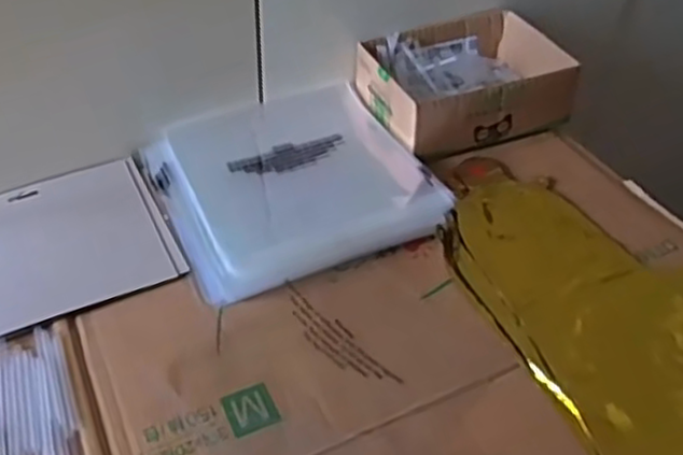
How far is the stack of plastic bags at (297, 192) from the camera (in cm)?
69.0
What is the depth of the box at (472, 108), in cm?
77.3
